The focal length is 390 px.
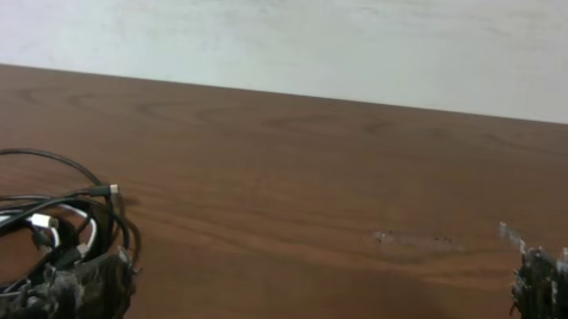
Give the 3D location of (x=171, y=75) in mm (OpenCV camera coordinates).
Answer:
(-187, -140, 663)

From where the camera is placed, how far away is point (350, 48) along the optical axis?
57.3 centimetres

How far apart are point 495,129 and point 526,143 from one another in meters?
0.05

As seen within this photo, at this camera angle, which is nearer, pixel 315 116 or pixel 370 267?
pixel 370 267

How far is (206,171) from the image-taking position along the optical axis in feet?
1.45

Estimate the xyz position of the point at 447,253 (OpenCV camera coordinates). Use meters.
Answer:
(0.145, 0.084, 0.334)

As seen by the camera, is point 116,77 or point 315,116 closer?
point 315,116

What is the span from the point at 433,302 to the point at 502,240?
0.11 meters

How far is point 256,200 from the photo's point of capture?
15.69 inches

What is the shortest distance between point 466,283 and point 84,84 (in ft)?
2.05

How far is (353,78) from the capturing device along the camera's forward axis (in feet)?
1.95

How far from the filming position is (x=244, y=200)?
399mm

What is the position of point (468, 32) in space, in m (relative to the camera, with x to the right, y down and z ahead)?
(0.260, -0.179, 0.524)

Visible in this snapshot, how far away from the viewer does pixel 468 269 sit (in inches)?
12.56

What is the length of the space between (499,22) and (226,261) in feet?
1.56

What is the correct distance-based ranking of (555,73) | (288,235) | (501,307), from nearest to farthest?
(501,307)
(288,235)
(555,73)

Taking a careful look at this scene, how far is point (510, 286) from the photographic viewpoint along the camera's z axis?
302 mm

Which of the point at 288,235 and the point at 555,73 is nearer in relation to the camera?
the point at 288,235

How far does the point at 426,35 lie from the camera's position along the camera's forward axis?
539 millimetres

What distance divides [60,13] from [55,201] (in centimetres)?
42.3

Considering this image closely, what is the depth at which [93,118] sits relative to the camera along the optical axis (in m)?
0.55

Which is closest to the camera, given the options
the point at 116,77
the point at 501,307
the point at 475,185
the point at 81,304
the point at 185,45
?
the point at 81,304

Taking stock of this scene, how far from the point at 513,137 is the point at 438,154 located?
5.27 inches
